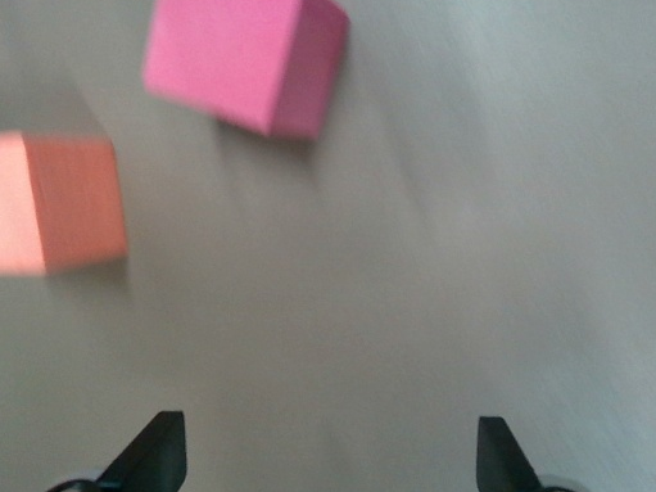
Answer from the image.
To be in the horizontal centre of the wrist-camera image, the loose orange block @ [32, 203] would need to be nudged to the right.
In this photo, the way the loose orange block @ [32, 203] must go, left or right, to reach the pinkish-red block @ [241, 36] is right.
Looking at the image, the pinkish-red block @ [241, 36] is positioned relative to the loose orange block @ [32, 203] in this vertical direction: up.
